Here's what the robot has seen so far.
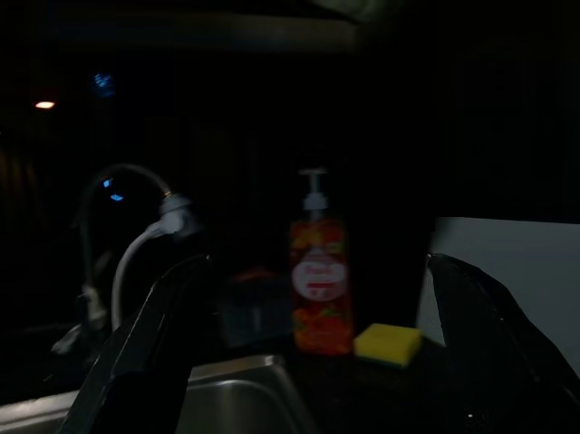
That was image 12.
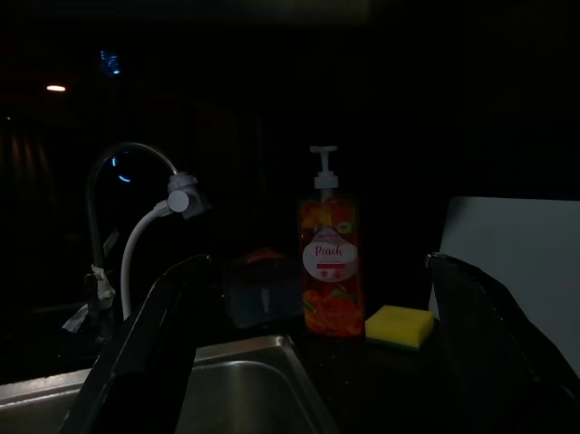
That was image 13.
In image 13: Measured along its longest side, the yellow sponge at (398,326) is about 0.085 meters.
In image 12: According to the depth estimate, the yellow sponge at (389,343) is 0.486 meters from the camera.
